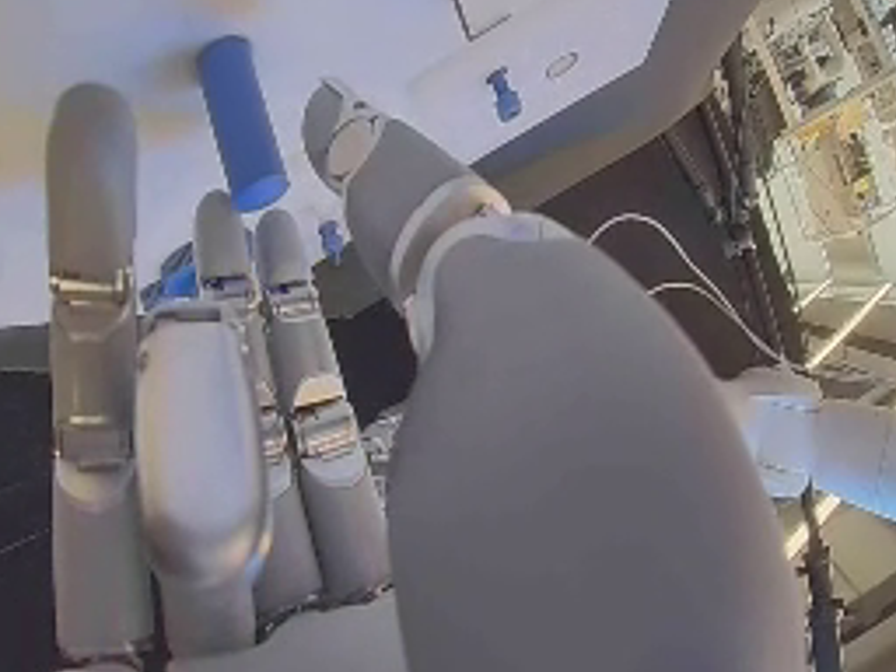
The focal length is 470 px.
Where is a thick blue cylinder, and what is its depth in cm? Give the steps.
Position in the image: (232, 92)
Endpoints: (217, 38), (264, 207)
Size in the image = √((264 − 217)² + (207 − 38)²) = 175 px
True size ≈ 4.5 cm
Distance = focal length × true size / size in the image = 470 × 4.5 / 175 = 12.1 cm
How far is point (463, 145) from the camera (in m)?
0.313
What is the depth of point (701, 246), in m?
0.694
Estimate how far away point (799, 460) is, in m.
0.399
